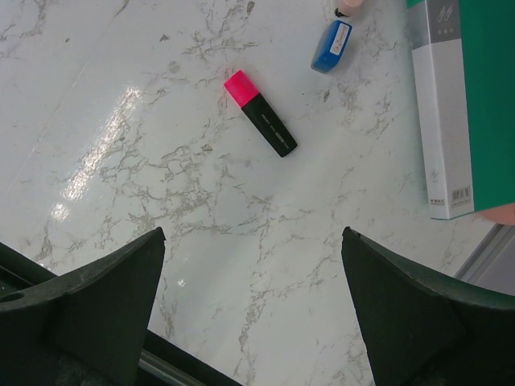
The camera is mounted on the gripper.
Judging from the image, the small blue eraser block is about 5.2 cm long.
